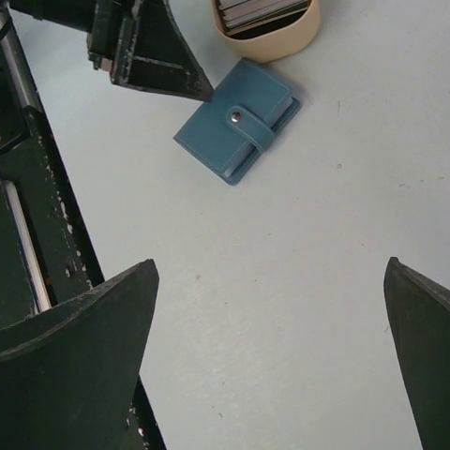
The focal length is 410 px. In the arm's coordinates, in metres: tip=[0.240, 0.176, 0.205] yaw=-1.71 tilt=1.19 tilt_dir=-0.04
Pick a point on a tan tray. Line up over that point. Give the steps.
Tan tray: pixel (285, 41)
Going straight down, the gripper lands at: (327, 311)
Error right in the image ≈ -0.025 m
Error up in the image ≈ 0.247 m
Image right, in the arm's axes = (cos(yaw), sin(yaw)) = (cos(-1.71), sin(-1.71)) = (-0.139, -0.990)
Image up, in the arm's axes = (-sin(yaw), cos(yaw)) = (0.990, -0.139)
Move = error right × image right + error up × image up = -0.025 × (-0.139, -0.990) + 0.247 × (0.990, -0.139) = (0.248, -0.010) m
New position = tip + move = (0.240, 0.176) + (0.248, -0.010) = (0.488, 0.166) m
Distance to move = √(0.248² + (-0.010)²) = 0.248 m
Lined up before moving (within 0.02 m)? 0.248 ≥ 0.02, so no
